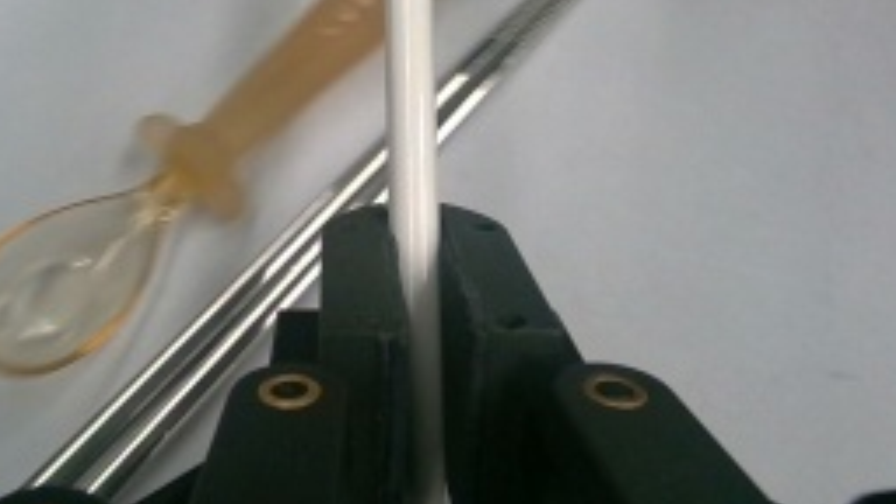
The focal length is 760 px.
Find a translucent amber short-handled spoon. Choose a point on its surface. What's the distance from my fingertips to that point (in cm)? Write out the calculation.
Where the fingertips would meet: pixel (404, 271), depth ~ 11.4 cm
Translucent amber short-handled spoon: pixel (47, 288), depth ~ 14.8 cm
Forward = object depth - fingertip depth = 14.8 - 11.4 = 3.4 cm
Right of the fingertips ~ -6.7 cm
Down from the fingertips ~ 0.6 cm
Distance = sqrt(forward**2 + right**2 + down**2) = sqrt(3.4**2 + (-6.7)**2 + 0.6**2) = 7.5 cm
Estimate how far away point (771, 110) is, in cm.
18.1
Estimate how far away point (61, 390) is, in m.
0.143
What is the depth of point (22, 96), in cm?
16.6
